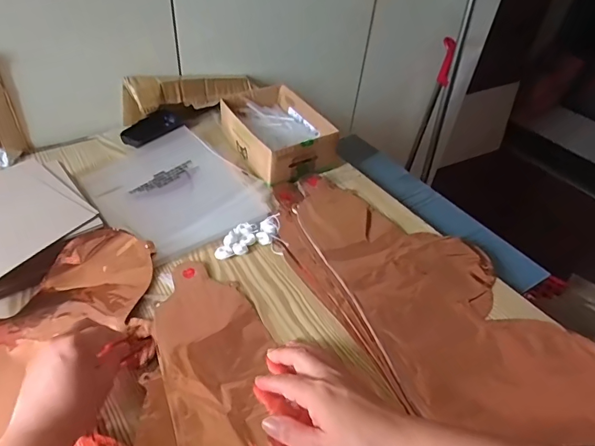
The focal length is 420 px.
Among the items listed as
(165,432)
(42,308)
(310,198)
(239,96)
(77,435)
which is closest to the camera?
(77,435)

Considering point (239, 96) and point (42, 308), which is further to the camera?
point (239, 96)

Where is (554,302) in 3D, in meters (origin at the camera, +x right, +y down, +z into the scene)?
(0.497, 0.156, 0.865)

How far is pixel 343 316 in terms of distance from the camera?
488mm

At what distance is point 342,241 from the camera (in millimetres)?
567

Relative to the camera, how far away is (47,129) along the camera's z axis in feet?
2.245

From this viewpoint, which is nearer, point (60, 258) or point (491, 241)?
point (60, 258)

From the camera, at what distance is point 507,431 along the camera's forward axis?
40.9 centimetres

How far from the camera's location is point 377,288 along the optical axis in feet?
1.691

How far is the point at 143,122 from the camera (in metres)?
0.740

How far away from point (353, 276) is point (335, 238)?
0.064m

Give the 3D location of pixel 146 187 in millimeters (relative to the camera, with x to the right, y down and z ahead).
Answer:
(-231, -54, 619)

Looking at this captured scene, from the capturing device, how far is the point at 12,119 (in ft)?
2.109

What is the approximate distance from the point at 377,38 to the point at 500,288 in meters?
1.023

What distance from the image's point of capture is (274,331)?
467 millimetres

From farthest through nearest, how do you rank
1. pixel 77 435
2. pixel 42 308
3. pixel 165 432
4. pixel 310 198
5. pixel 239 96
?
pixel 239 96
pixel 310 198
pixel 42 308
pixel 165 432
pixel 77 435

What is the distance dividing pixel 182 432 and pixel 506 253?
512 millimetres

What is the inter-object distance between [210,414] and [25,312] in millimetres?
250

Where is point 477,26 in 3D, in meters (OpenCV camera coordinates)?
(0.490, -0.541, 1.200)

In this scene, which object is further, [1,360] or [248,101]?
[248,101]

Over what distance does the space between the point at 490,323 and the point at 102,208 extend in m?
0.526

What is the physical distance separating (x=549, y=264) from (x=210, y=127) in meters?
2.318

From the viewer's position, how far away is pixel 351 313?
19.34 inches
